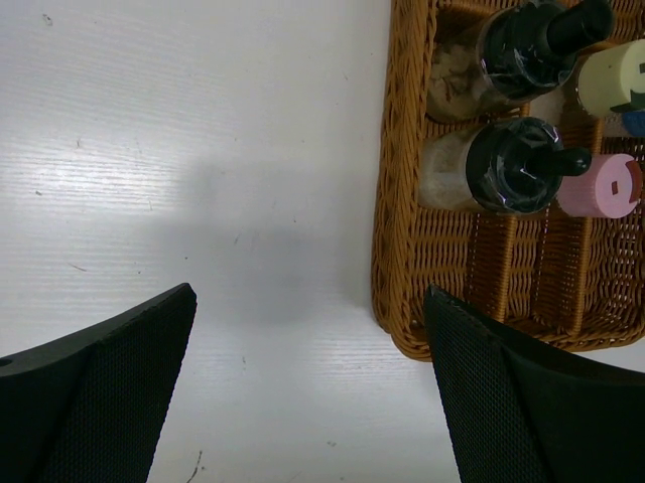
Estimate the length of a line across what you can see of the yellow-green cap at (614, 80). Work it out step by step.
Real size: about 4.6 cm
Edges: (608, 49), (620, 112)
Size in pixels = sqrt((620 - 608)^2 + (112 - 49)^2) = 64 px
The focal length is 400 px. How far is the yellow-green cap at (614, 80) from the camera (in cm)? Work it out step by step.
Depth = focal length * real size / size in pixels = 400 * 4.6 / 64 = 28.7 cm
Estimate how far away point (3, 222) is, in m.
0.27
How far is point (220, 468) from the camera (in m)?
0.34
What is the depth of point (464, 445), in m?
0.10
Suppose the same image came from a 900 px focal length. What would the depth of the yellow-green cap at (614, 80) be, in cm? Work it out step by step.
Depth = focal length * real size / size in pixels = 900 * 4.6 / 64 = 64.7 cm
